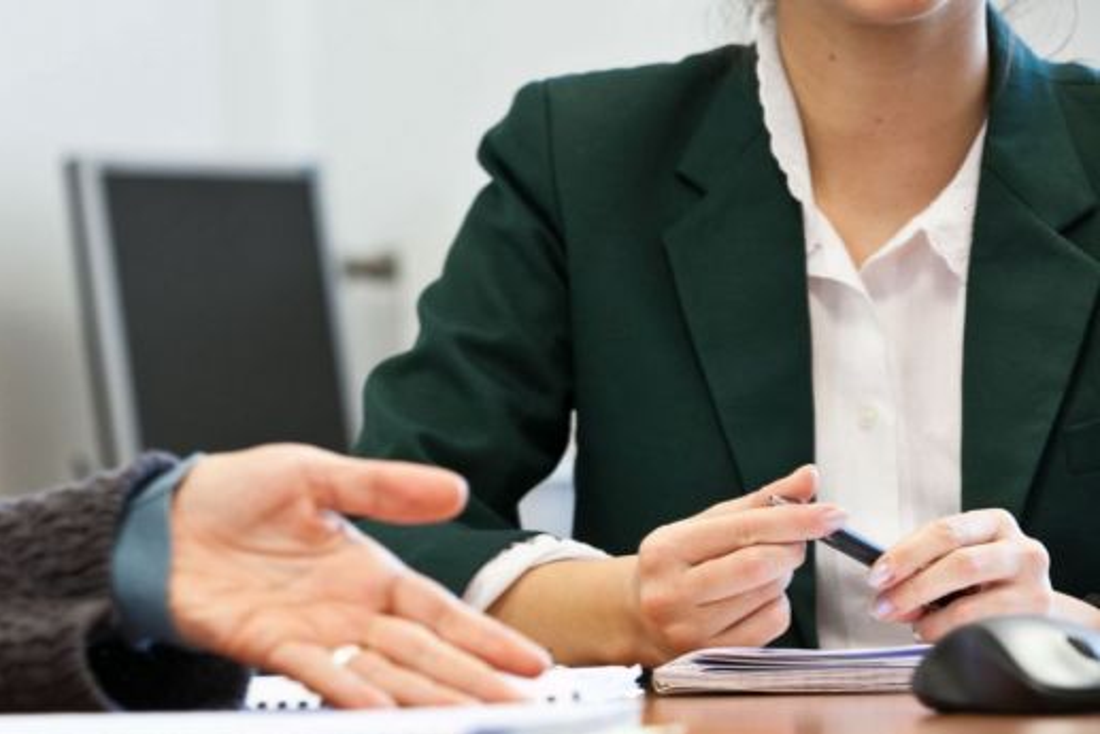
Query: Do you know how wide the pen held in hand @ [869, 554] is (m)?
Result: 0.01 metres
